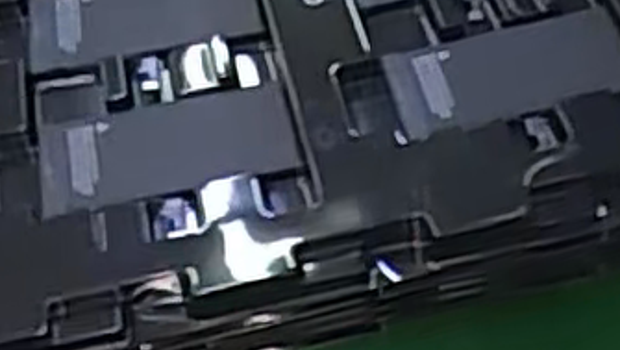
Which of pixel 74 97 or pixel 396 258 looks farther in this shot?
pixel 74 97

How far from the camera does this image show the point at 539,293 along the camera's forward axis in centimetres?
39.0

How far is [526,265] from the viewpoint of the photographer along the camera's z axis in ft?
1.259

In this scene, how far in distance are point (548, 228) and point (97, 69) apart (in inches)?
7.16

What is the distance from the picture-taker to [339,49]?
0.447 metres

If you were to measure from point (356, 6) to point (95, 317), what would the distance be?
0.157 m

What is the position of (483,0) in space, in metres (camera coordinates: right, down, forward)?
(0.066, -0.067, 0.457)

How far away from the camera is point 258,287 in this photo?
369 mm

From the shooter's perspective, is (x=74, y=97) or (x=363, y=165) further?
(x=74, y=97)

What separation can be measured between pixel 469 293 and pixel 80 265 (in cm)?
12.2

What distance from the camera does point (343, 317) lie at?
0.383m

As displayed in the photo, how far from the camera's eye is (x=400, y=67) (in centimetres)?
43.9

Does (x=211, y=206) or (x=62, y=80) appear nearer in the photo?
(x=211, y=206)

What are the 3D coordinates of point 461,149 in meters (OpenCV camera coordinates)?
(0.051, -0.009, 0.402)

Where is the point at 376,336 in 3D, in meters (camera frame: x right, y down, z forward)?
(0.021, 0.052, 0.389)

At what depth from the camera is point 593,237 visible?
0.383 meters

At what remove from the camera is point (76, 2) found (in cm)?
47.8

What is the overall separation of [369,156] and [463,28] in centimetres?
7.9

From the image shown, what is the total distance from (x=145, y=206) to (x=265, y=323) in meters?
0.060

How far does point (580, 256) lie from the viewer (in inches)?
15.14

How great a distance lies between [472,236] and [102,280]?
11.4 cm
